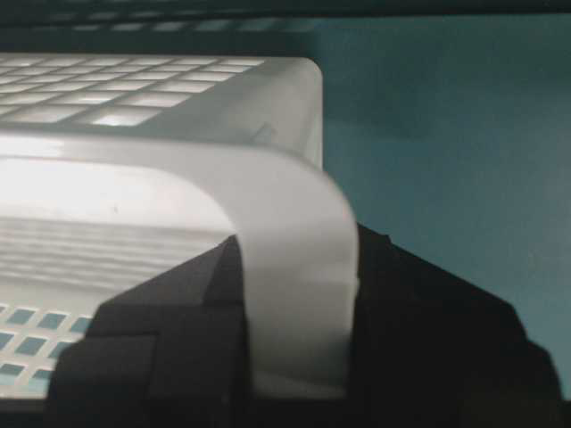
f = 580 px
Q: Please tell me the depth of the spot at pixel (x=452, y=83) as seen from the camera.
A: approximately 18.1cm
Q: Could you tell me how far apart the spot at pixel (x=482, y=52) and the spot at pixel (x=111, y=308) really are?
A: approximately 13.6cm
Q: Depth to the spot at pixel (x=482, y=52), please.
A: approximately 17.4cm
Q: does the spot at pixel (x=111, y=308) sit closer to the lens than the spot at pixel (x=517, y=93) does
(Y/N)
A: Y
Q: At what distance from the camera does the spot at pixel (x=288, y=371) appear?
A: approximately 10.0cm
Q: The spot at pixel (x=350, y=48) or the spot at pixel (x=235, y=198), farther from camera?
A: the spot at pixel (x=350, y=48)
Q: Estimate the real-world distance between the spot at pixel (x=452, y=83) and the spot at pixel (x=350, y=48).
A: approximately 3.4cm
